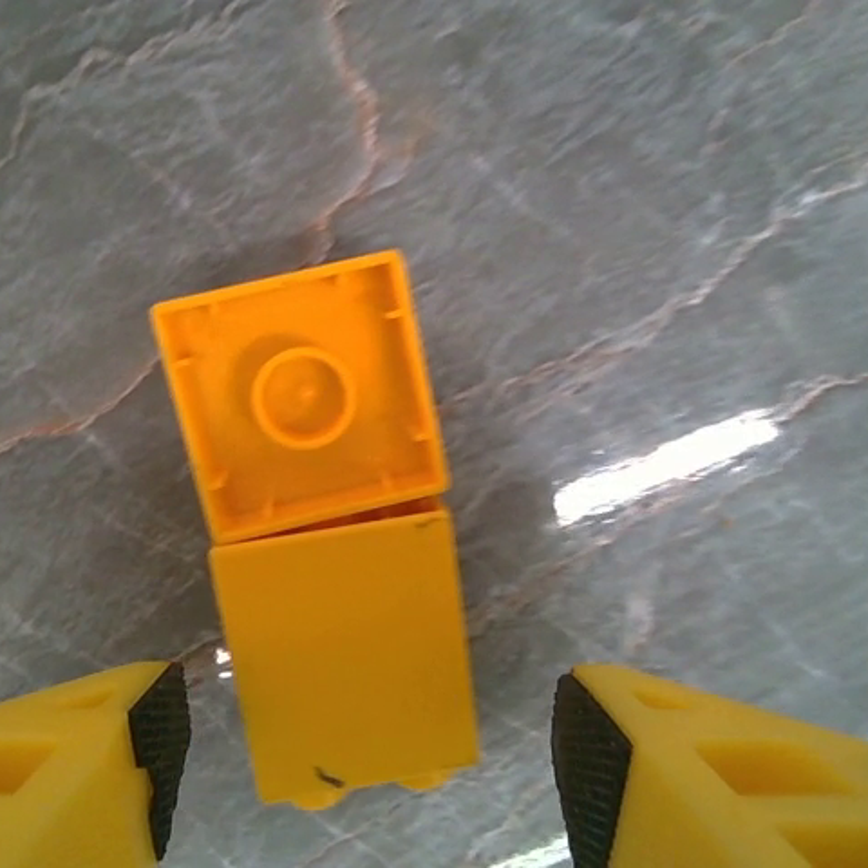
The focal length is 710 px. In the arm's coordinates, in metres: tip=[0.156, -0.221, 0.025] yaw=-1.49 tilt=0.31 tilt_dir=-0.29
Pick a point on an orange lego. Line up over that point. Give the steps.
Orange lego: at (340, 673)
Going straight down, the gripper lands at: (369, 693)
Gap right in the picture ≈ -0.004 m
Gap up in the picture ≈ 0.003 m
Picture right, in the arm's axes = (cos(yaw), sin(yaw)) = (cos(-1.49), sin(-1.49)) = (0.081, -0.997)
Picture up, in the arm's axes = (-sin(yaw), cos(yaw)) = (0.997, 0.081)
Move = gap right * picture right + gap up * picture up = -0.004 * (0.081, -0.997) + 0.003 * (0.997, 0.081) = (0.003, 0.004) m
Goal = tip + move = (0.156, -0.221) + (0.003, 0.004) = (0.159, -0.217) m
Distance to move = sqrt(0.003^2 + 0.004^2) = 0.005 m
Lined up before the move (within 0.02 m)? 0.005 < 0.02, so yes
